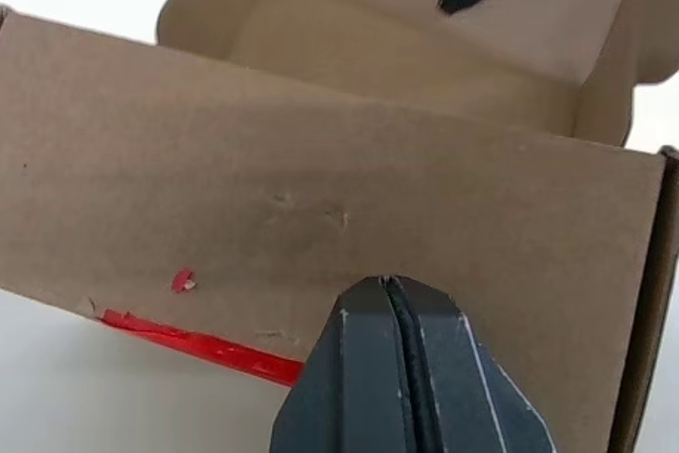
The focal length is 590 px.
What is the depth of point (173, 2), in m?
0.217
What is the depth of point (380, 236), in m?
0.107
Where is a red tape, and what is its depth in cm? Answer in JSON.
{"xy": [212, 348], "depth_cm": 10.9}
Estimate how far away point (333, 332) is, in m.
0.072
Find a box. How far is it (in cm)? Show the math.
Position in the image: (98, 166)
Edges: (259, 354), (341, 94)
Span in pixels = sqrt((341 - 259)**2 + (354 - 94)**2) = 273 px
Actual span ~ 5.2 cm
Depth = focal length * actual span / span in pixels = 590 * 5.2 / 273 = 11.2 cm
